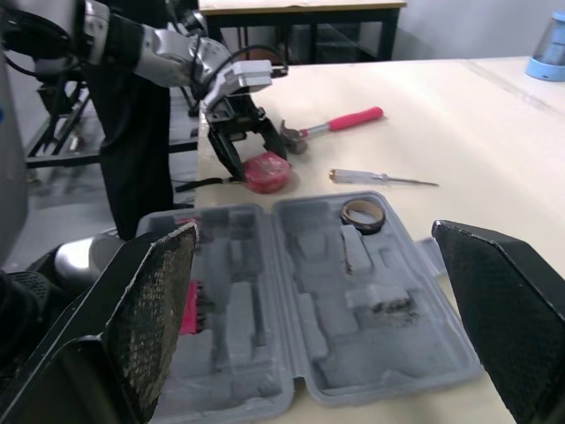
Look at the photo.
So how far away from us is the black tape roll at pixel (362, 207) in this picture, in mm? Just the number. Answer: 351
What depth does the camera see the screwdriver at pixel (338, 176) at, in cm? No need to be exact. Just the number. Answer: 41
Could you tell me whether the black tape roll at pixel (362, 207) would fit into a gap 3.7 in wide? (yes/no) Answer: yes
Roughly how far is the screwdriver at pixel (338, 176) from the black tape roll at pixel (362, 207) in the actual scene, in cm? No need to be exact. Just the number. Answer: 7
